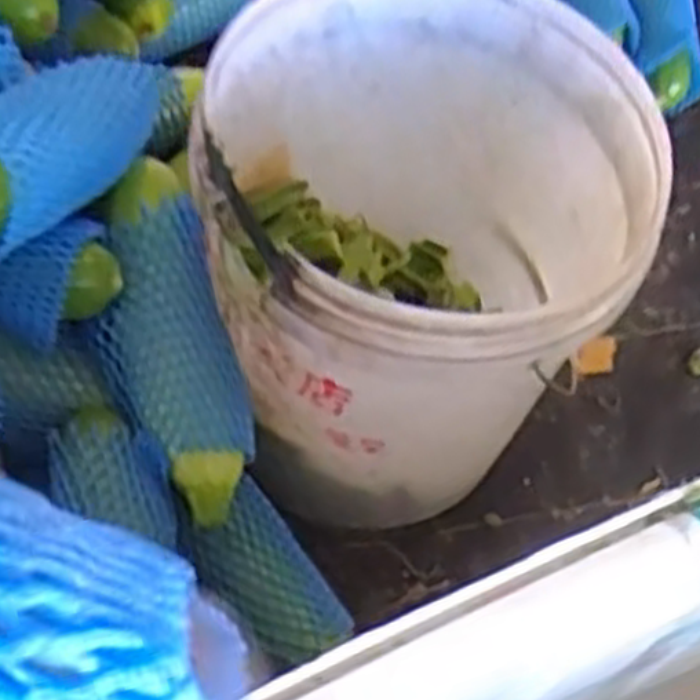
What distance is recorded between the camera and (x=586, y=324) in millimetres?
583

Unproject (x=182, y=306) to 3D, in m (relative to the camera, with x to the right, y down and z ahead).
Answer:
(-0.097, -0.023, 0.641)

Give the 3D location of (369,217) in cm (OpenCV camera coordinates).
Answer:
(1.2, -9.0, 81.0)

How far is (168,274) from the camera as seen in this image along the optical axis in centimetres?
64.2

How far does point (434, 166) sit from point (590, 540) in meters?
0.453

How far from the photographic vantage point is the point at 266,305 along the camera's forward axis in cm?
57.3

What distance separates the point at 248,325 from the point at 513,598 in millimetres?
310

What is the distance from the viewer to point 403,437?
653 millimetres

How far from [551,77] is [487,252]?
14.3 cm

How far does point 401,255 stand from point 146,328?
9.92 inches

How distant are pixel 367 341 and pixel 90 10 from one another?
1.346 ft

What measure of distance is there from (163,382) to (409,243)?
26.7 centimetres

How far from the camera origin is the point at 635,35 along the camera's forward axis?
99.6 cm

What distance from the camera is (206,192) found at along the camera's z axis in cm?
58.7

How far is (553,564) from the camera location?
0.365 meters

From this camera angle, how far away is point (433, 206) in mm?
804

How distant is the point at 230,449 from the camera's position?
24.35 inches

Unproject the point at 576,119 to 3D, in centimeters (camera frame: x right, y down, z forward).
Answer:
(13.8, -13.8, 73.2)
